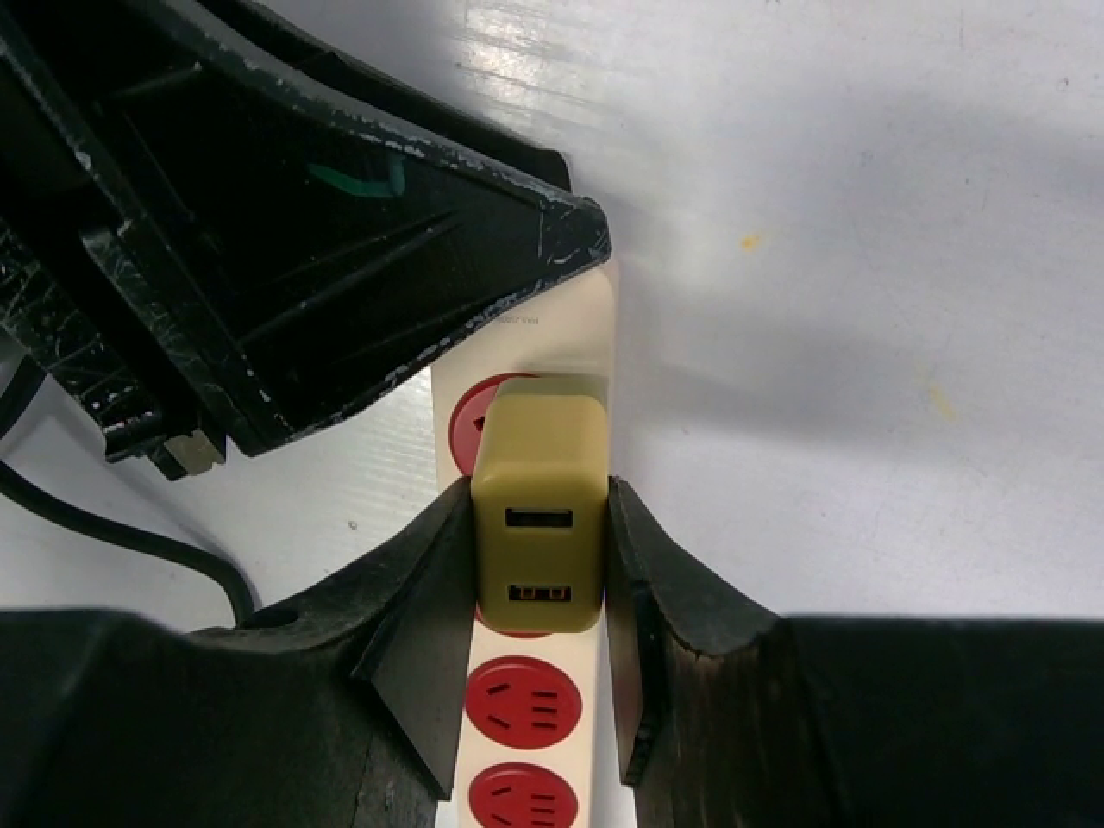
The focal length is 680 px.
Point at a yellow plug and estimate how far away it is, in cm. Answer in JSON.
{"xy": [542, 464], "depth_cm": 13.2}
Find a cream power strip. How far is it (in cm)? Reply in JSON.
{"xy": [526, 732], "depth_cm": 20.2}
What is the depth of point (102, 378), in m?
0.107
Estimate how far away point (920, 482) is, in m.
0.188
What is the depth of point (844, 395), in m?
0.180
